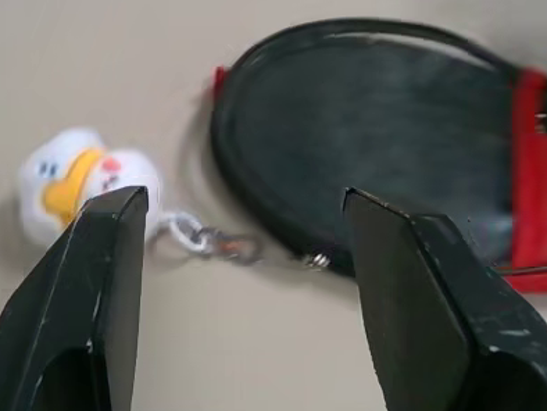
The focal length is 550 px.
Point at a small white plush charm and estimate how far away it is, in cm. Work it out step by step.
Position in the image: (72, 168)
Edge pixels: (19, 190), (159, 179)
Span in pixels = sqrt((159 - 19)^2 + (190 - 179)^2) = 140 px
Actual span ≈ 5.5 cm
Depth = focal length * actual span / span in pixels = 550 * 5.5 / 140 = 21.6 cm
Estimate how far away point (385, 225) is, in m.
0.086
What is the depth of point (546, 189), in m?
0.236
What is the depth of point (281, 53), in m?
0.301
